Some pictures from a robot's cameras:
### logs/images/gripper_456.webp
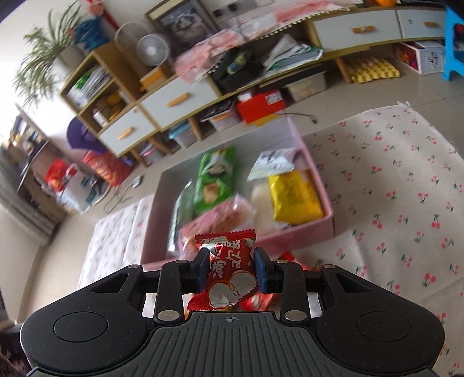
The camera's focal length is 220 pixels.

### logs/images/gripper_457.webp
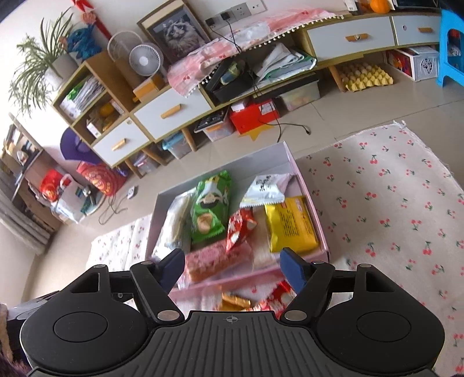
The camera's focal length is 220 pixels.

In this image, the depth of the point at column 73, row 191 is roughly 56.6 inches.
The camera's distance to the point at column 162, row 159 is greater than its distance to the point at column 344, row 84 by 14.6 inches.
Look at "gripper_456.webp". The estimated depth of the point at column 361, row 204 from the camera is 8.8 inches.
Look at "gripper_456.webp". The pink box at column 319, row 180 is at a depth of 8.8 inches.
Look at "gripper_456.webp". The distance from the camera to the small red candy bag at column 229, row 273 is 4.9 inches.
